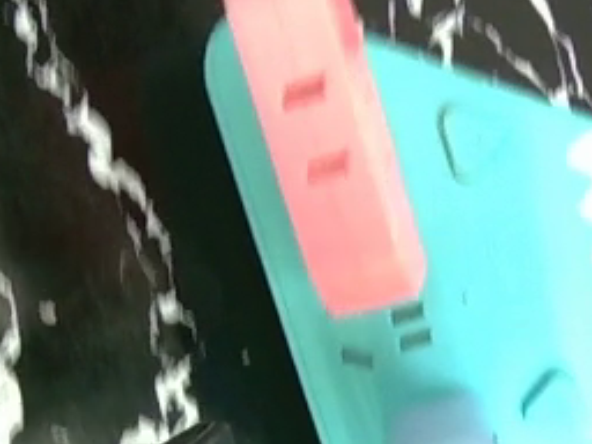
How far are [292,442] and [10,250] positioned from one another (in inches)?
3.43

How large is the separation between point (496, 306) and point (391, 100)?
0.052 m

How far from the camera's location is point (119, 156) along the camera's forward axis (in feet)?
0.750

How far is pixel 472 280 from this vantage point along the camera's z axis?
0.205 metres

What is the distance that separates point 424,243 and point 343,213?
2.05 inches

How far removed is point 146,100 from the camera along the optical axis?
0.232m

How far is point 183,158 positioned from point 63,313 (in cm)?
4.8

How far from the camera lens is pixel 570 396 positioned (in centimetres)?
20.5

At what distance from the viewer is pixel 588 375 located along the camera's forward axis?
0.205 meters

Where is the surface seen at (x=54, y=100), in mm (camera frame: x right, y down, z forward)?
(-54, -27, 223)

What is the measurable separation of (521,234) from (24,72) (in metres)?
0.117

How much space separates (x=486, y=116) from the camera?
20.3 cm

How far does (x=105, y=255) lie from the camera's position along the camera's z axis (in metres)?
0.227

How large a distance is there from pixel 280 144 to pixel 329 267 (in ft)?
0.074

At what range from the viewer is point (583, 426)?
206mm

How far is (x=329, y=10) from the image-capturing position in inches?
6.03

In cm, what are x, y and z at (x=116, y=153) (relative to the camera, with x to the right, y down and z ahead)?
(-4.1, -1.5, 22.8)

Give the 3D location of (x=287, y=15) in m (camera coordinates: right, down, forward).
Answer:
(-0.001, -0.033, 0.154)
